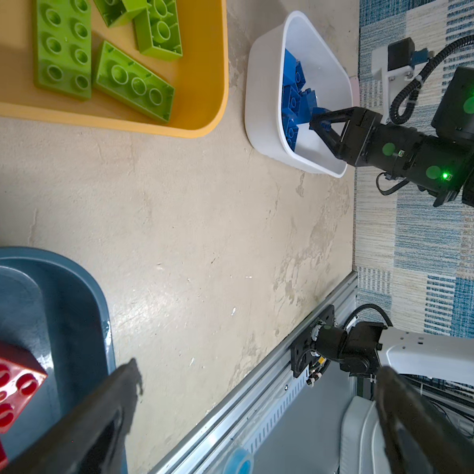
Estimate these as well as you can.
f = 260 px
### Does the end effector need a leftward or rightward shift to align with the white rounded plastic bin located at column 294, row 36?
right

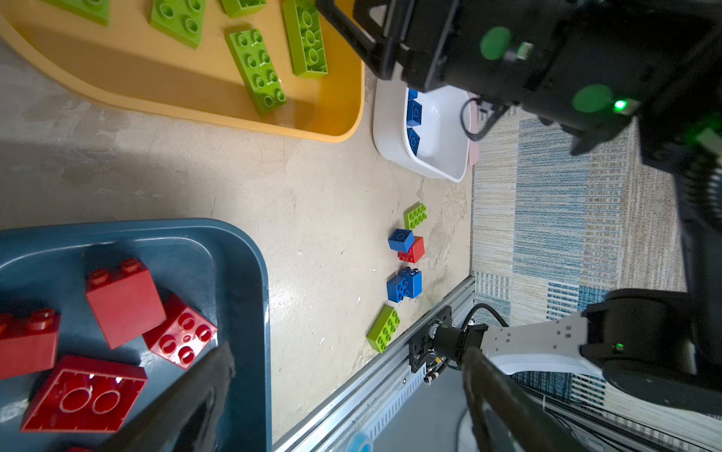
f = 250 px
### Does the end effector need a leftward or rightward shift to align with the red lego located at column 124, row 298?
left

